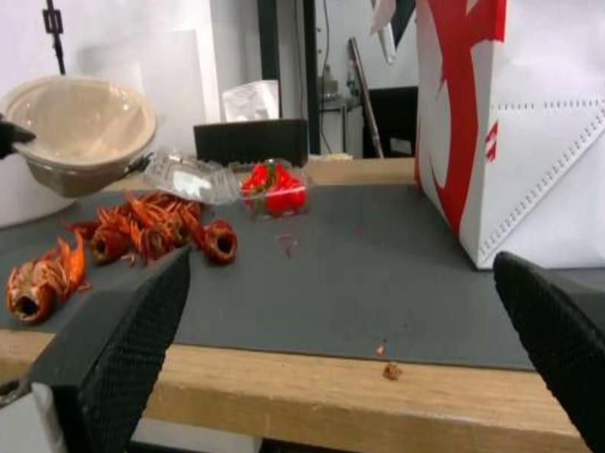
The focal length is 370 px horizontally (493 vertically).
From the spot at (156, 440), how far is the spot at (197, 356)? In millimeters, please. -> roughly 1171 mm
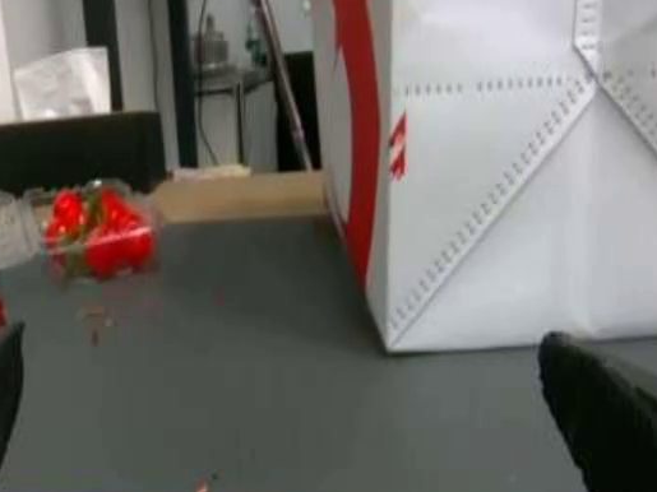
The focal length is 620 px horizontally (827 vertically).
From the spot at (194, 450), how far is the spot at (561, 212)? In millimeters, please. -> roughly 191 mm
